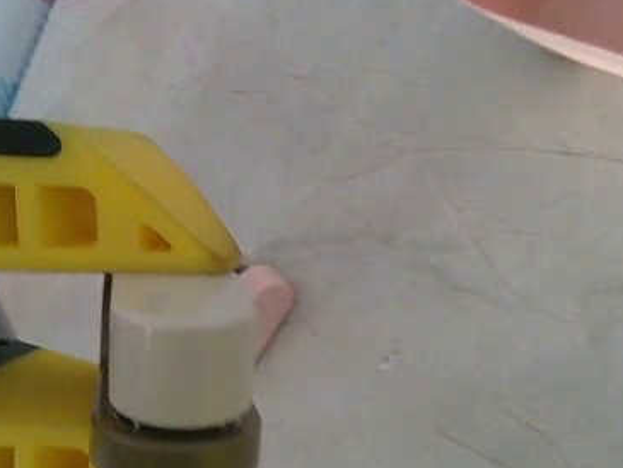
Query: Work out which of the point at 144,267 and the point at 538,467 is closer to the camera.
Result: point at 144,267
Query: Depth estimate for the point at 608,351, please. (in metres) Digits only.
Result: 0.202
Query: Along the viewing direction, how far away is the point at 552,258, in metres? Digits only.
Result: 0.222
Query: How far off is the point at 255,48 from whoever took this picture, in metres? Digits only.
Result: 0.367
